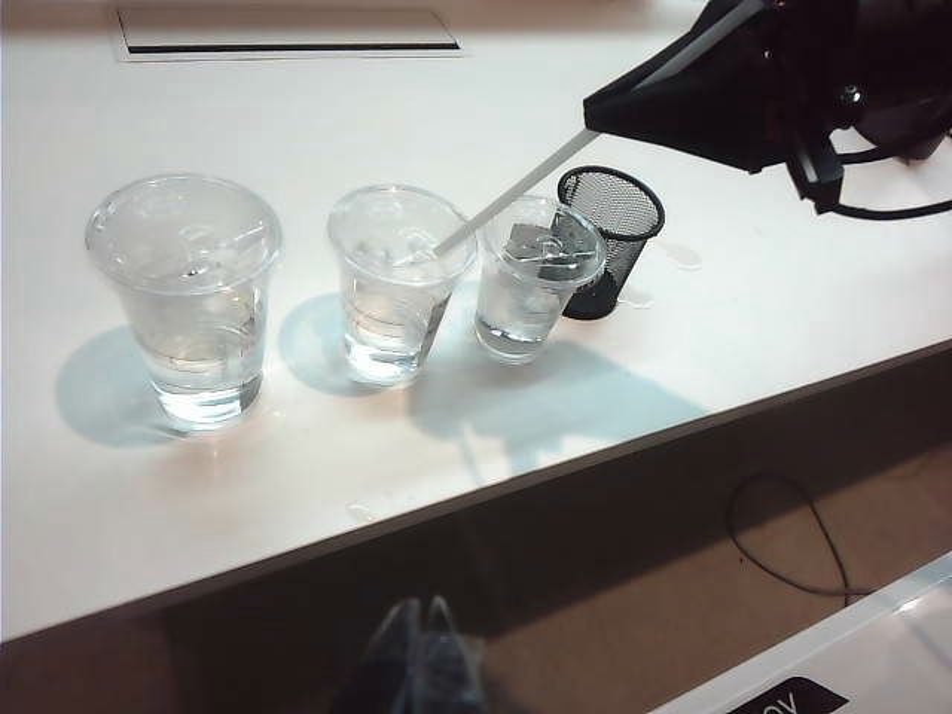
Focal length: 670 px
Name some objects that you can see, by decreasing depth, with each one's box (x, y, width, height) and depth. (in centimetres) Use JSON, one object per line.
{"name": "black mesh pen holder", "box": [558, 165, 107, 155], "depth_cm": 58.1}
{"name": "clear plastic cup", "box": [475, 196, 130, 168], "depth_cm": 48.1}
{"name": "clear plastic cup", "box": [327, 184, 149, 201], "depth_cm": 42.1}
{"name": "clear plastic cup", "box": [85, 174, 196, 256], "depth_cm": 35.2}

